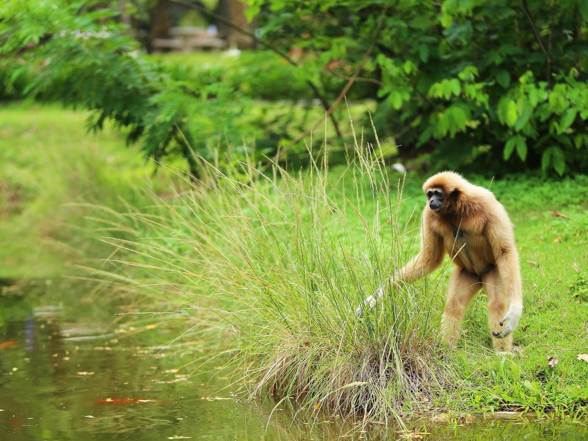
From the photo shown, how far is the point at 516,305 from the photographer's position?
32.3 ft

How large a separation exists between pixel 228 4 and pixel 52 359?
4507 cm

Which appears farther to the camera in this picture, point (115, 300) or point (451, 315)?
point (115, 300)

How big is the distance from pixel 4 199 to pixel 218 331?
23.5 m

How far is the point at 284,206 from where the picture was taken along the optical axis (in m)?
15.4

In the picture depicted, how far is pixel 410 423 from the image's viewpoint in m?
9.88

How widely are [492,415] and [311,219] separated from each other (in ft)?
8.54

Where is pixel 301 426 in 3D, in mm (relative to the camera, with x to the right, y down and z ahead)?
(55, 1483, 10277)

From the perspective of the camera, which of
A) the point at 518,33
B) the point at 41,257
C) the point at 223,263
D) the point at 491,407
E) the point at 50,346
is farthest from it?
the point at 41,257

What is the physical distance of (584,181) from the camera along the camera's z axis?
18336 millimetres

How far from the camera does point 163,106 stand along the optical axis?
20.1 meters

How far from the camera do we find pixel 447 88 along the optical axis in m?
17.6

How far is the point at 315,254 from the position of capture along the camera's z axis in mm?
11056

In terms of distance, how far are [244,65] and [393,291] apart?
47.3 feet

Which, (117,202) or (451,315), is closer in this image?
(451,315)

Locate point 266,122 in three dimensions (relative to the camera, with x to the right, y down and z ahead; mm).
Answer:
(-481, -1742, 25386)

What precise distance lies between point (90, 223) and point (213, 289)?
8640 millimetres

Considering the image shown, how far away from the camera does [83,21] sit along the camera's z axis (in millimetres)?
20018

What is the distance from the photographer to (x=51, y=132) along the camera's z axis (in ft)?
139

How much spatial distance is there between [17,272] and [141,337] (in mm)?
7590

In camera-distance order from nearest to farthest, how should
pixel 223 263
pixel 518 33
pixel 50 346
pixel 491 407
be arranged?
pixel 491 407 → pixel 223 263 → pixel 50 346 → pixel 518 33

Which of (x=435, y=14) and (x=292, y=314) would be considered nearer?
(x=292, y=314)

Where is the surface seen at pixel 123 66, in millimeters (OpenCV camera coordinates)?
(-2506, -2271, 21051)
